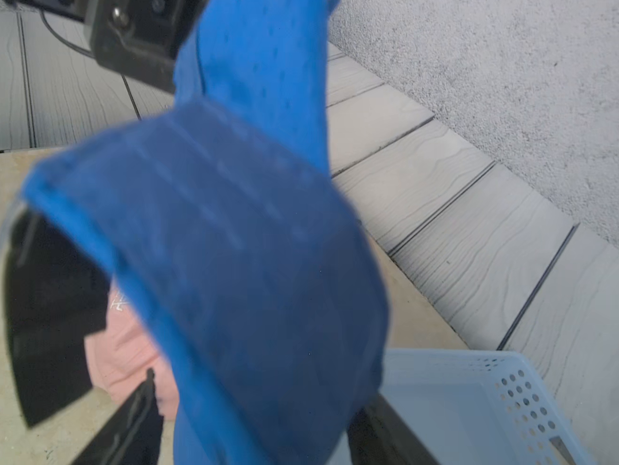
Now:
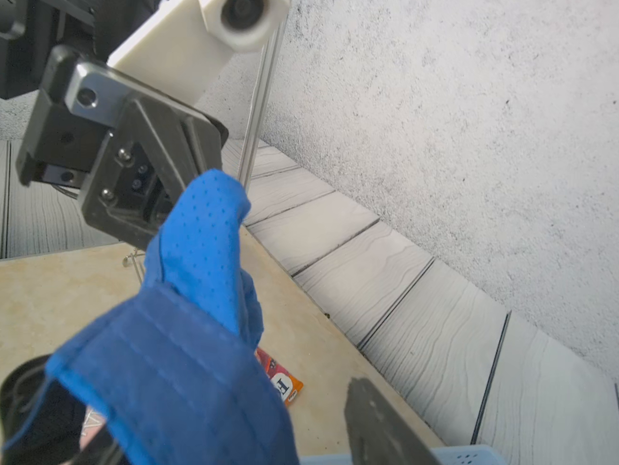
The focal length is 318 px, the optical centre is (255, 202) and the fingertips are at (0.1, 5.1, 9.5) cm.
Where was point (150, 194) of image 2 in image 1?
[177, 21]
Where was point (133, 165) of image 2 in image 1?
out of view
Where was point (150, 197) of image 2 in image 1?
[178, 26]
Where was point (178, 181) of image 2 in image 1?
out of view
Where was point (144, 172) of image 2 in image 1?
out of view
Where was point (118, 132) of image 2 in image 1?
out of view
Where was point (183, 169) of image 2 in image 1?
out of view
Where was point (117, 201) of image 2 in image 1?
[133, 29]
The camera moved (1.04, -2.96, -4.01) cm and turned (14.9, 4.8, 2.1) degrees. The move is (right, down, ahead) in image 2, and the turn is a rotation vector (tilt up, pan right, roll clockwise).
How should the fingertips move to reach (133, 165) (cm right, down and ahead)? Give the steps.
Match in image 1: out of view, so can't triangulate
Estimated depth ≈ 14.9 cm
Right of the camera ≈ -5.8 cm
Down from the camera ≈ -1.6 cm
Offset = (right, down, depth) - fingertips = (-5.8, -1.6, 14.9) - (0.1, 5.1, 9.5) = (-5.9, -6.7, 5.4) cm
Between the fingers? no
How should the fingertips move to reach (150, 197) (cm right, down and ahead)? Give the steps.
Match in image 1: (178, 26)
Lens distortion: small, but non-square pixels can throw off triangulation
Estimated depth ≈ 15.7 cm
Right of the camera = (x - centre x) · depth / focal length = (150 - 255) · 15.7 / 318 = -5.2 cm
Down from the camera = (y - centre y) · depth / focal length = (197 - 202) · 15.7 / 318 = -0.2 cm
Offset = (right, down, depth) - fingertips = (-5.2, -0.2, 15.7) - (0.1, 5.1, 9.5) = (-5.3, -5.3, 6.2) cm
Between the fingers? no
